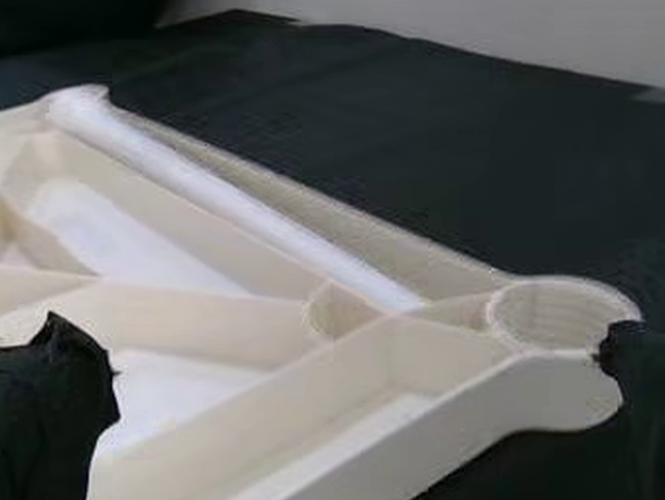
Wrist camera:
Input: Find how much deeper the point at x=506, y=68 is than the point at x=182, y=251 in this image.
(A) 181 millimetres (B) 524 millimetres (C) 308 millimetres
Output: C
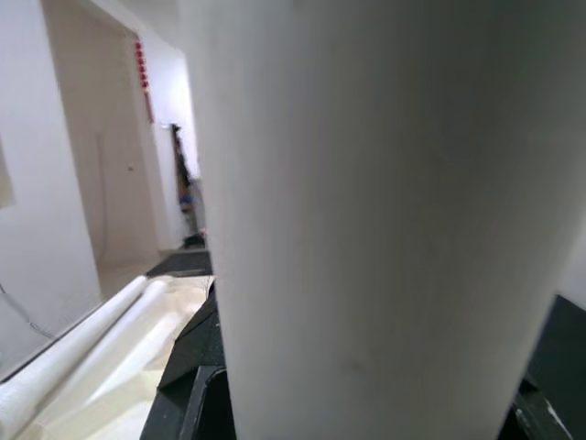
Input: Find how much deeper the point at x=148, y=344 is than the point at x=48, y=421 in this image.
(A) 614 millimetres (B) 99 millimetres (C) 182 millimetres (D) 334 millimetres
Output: C
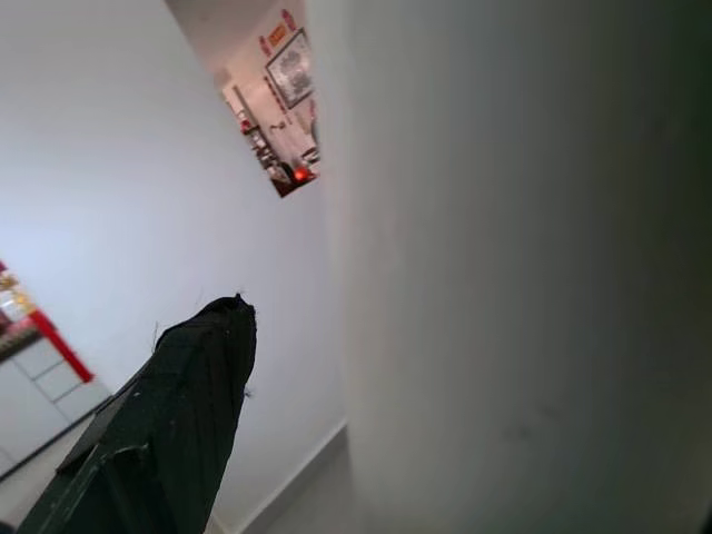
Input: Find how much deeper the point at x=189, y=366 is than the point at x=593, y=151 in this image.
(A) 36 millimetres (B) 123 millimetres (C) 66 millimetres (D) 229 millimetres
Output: A
